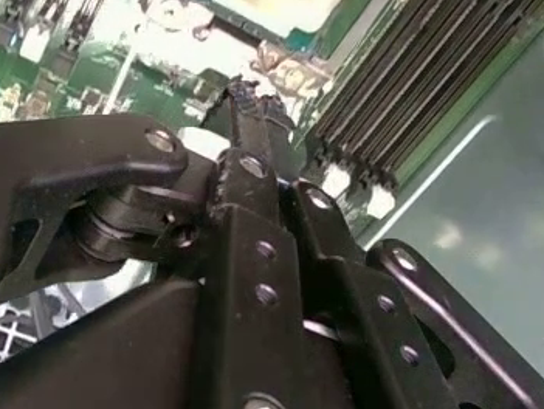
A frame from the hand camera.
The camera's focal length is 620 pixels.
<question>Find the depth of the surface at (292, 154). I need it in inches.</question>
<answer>5.7</answer>
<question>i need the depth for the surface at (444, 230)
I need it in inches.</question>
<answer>8.8</answer>
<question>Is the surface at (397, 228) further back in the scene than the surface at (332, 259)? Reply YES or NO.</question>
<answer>YES</answer>
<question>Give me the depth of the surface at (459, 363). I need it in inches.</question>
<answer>4.3</answer>
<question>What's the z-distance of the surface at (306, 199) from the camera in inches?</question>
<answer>5.1</answer>
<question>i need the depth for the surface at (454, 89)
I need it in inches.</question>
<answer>8.8</answer>
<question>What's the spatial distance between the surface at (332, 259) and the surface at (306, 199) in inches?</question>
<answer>1.0</answer>
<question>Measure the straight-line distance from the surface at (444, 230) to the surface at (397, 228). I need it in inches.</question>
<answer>1.1</answer>
